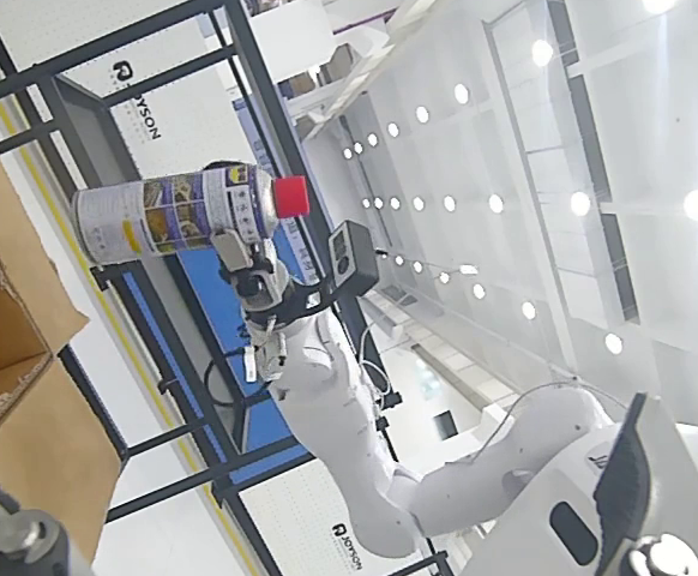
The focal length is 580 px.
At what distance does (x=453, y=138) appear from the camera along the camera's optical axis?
281.22 inches

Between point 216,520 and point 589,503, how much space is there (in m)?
3.198

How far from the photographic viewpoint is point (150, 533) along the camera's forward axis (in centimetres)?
235.4

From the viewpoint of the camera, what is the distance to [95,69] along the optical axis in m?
2.971

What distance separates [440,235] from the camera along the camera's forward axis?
296.03 inches

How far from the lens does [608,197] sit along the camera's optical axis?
5896 mm

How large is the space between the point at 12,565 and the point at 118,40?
1066 mm

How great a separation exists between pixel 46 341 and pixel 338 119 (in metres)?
7.279

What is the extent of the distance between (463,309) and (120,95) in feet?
21.221

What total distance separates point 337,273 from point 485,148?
672.0 cm

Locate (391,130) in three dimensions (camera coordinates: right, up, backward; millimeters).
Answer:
(532, 1946, -7500)

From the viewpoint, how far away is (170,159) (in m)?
3.134

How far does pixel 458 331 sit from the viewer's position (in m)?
7.289

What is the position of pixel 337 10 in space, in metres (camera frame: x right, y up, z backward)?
(-0.120, 2.927, -6.512)

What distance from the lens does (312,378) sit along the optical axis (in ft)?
2.135

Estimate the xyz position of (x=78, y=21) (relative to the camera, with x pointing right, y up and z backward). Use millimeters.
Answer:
(-1300, 1278, -2912)

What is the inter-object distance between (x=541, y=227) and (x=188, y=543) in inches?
203.81

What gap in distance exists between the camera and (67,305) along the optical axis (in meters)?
0.604
